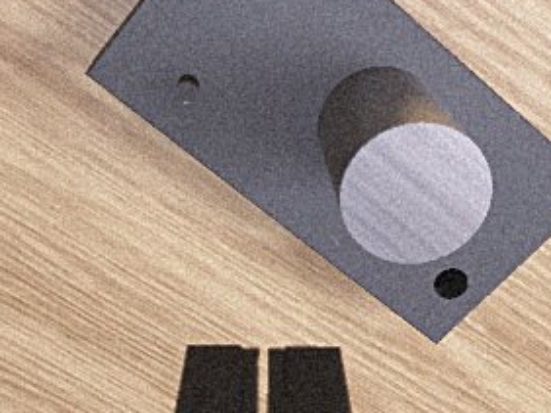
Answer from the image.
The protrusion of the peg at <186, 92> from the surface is 0.7 cm.
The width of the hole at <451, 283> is 0.8 cm.
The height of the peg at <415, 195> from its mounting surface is 4.1 cm.
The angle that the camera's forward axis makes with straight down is 23°.
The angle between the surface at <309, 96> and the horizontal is 0°.
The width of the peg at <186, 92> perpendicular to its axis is 0.5 cm.
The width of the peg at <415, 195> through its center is 2.8 cm.
